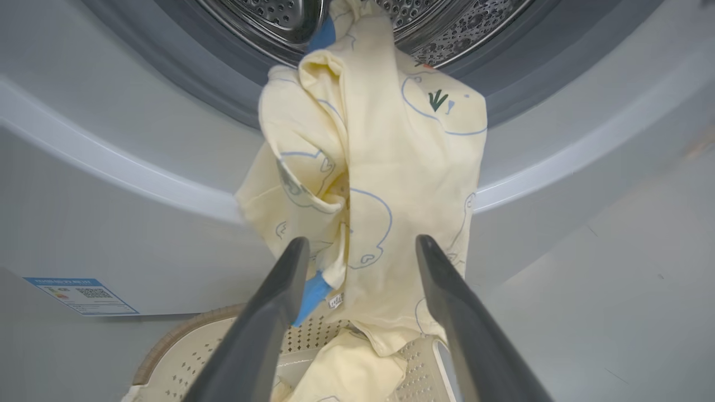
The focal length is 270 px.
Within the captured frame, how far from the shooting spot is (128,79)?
12.6 cm

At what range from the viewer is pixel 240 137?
6.69 inches

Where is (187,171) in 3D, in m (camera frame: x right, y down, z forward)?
(-0.110, -0.014, 0.176)

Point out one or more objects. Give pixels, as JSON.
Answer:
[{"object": "blue sticker", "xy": [80, 296]}, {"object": "hanging garment", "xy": [380, 168]}]

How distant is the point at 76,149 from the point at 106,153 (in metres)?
0.013

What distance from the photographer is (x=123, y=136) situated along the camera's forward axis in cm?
14.7

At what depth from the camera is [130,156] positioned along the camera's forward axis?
0.517 ft

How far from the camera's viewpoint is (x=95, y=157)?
0.149m

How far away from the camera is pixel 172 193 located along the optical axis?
17.6 cm

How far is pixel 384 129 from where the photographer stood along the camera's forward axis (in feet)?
0.399

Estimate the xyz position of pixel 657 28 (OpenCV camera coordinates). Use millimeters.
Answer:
(176, -96, 150)

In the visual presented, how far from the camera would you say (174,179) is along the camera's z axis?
177mm

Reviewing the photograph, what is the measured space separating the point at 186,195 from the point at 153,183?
0.020 meters
